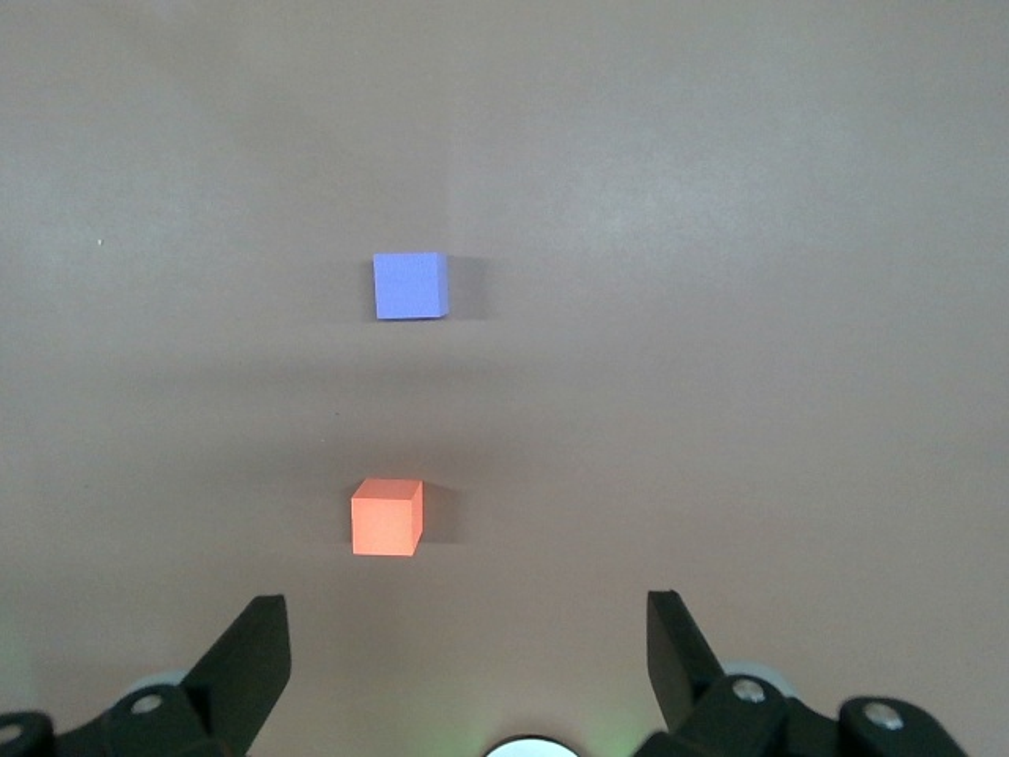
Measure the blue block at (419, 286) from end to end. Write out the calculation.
Actual size: about 6.6 cm
Edges: (376, 286), (446, 286)
Size in the image = 446 - 376 = 70 px
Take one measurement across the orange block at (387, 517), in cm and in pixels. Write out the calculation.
Actual size: about 7.7 cm
Edges: (387, 480), (387, 554)
Size in the image = 554 - 480 = 74 px
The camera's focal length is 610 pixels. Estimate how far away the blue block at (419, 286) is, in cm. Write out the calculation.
Depth = focal length * actual size / size in the image = 610 * 6.6 / 70 = 57.5 cm
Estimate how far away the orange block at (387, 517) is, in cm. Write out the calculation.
Depth = focal length * actual size / size in the image = 610 * 7.7 / 74 = 63.5 cm
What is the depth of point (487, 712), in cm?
71.9
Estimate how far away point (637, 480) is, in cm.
65.4
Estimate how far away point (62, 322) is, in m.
0.657
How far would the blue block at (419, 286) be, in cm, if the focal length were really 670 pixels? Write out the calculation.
Depth = focal length * actual size / size in the image = 670 * 6.6 / 70 = 63.2 cm
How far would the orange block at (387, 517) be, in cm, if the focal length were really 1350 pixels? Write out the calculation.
Depth = focal length * actual size / size in the image = 1350 * 7.7 / 74 = 140.5 cm
